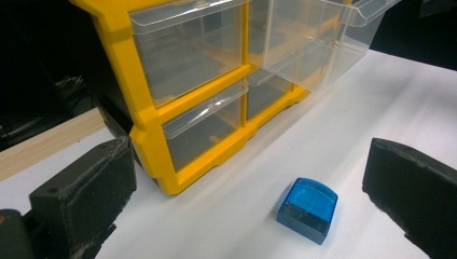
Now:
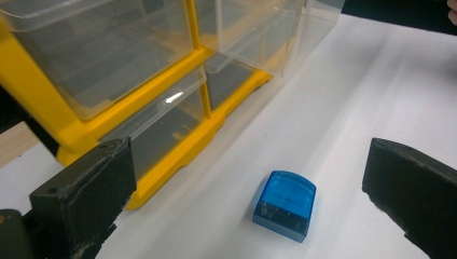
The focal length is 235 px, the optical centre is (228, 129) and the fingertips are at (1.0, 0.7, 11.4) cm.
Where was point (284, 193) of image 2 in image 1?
[307, 198]
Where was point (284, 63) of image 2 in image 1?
[317, 84]
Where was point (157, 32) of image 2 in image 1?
[211, 49]
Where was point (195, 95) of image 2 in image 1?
[233, 105]
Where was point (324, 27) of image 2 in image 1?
[355, 56]
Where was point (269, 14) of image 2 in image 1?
[306, 42]
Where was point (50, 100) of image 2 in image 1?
[139, 85]
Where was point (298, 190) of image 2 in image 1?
[320, 196]
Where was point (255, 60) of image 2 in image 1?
[294, 77]
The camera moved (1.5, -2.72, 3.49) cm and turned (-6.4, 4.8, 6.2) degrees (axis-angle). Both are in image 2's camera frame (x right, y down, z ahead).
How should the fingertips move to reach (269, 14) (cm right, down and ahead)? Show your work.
Same point in image 1: (306, 42)
Lens distortion: small
Without the rotation = (306, 42) rotated by (6.4, -4.8, -6.2) degrees = (277, 6)
Parallax in x = 277 − 269 = 8 px, too small to triangulate
Depth ≈ 15.8 cm
Right of the camera = (x − centre x) × depth ÷ focal length = (269 − 228) × 15.8 ÷ 235 = 2.8 cm
Down from the camera = (y − centre y) × depth ÷ focal length = (14 − 129) × 15.8 ÷ 235 = -7.7 cm
From the fingertips = (right, down, depth) − fingertips = (2.8, -7.7, 15.8) − (1.0, 0.7, 11.4) = (1.8, -8.4, 4.4) cm
If I closed now, would that point be between the fingertips? no
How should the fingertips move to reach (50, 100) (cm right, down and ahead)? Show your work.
Same point in image 1: (139, 85)
Lens distortion: small
Without the rotation = (139, 85) rotated by (6.4, -4.8, -6.2) degrees = (107, 67)
Parallax in x = 107 − 50 = 57 px
Pixels from centre = 107 − 228 = -121 px
Depth = (focal length × move right − pixels from centre × move ahead) ÷ parallax = (235 × 1.5 − (-121) × 3.49) ÷ 57 = (352.5 − (-422.29)) ÷ 57 = 774.79 ÷ 57 = 13.6 cm
Right of the camera ≈ -10.5 cm
Down from the camera ≈ -1.7 cm
From the fingertips = (right, down, depth) − fingertips = (-10.5, -1.7, 13.6) − (1.0, 0.7, 11.4) = (-11.5, -2.4, 2.2) cm
If I closed now, would that point be between the fingertips? no
